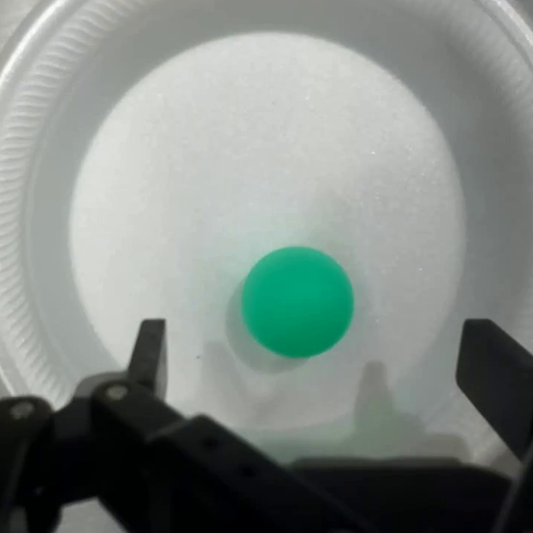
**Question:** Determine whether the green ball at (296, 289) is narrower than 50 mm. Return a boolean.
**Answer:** true

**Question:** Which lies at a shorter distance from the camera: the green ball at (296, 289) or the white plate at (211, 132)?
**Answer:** Going with the green ball.

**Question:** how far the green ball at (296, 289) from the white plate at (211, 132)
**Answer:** Somewhere around 2.8 in.

